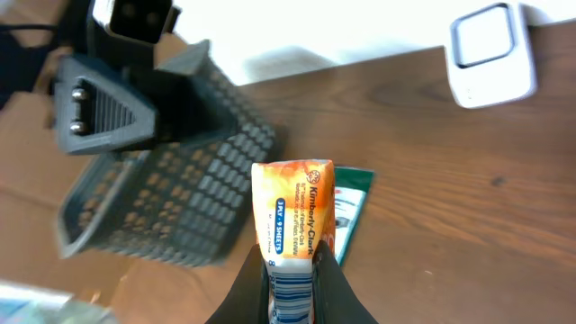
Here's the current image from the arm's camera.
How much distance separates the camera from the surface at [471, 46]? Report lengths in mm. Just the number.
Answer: 408
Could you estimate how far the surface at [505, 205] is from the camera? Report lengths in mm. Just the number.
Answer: 350
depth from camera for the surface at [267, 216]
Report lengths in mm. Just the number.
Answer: 82
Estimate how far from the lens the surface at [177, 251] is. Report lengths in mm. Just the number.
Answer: 531
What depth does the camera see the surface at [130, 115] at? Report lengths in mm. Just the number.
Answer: 174
